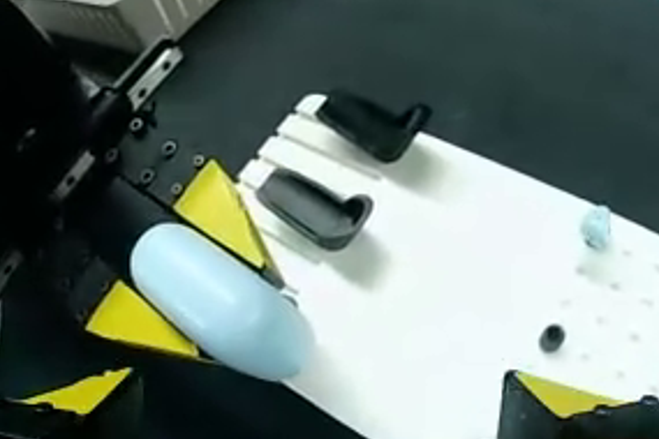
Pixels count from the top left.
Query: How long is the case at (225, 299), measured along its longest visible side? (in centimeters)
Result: 5.5 cm
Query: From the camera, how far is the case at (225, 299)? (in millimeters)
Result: 111 mm
